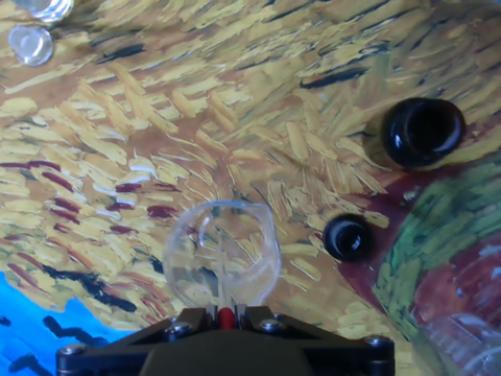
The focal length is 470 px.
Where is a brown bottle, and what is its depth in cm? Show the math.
Pixel: (414, 134)
Endpoints: (399, 102), (430, 164)
Span in pixels = sqrt((430 - 399)**2 + (164 - 102)**2) = 69 px
Real span ~ 5.3 cm
Depth = focal length * real span / span in pixels = 470 * 5.3 / 69 = 36.1 cm
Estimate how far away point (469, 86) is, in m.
0.435
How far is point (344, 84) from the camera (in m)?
0.439
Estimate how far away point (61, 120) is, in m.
0.450
